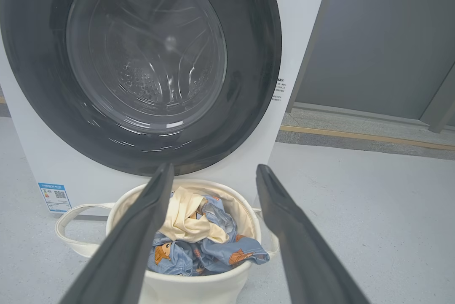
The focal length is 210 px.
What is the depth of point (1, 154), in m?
0.813
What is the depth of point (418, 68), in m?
1.347
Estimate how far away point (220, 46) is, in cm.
37.5
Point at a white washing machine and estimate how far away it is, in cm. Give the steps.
Location: (146, 82)
Opposite edges: (8, 106), (285, 106)
Apparent size = 285 - 8 = 277 px
Physical size ~ 59.3 cm
Distance from the camera = focal length * physical size / apparent size = 210 * 59.3 / 277 = 45.0 cm
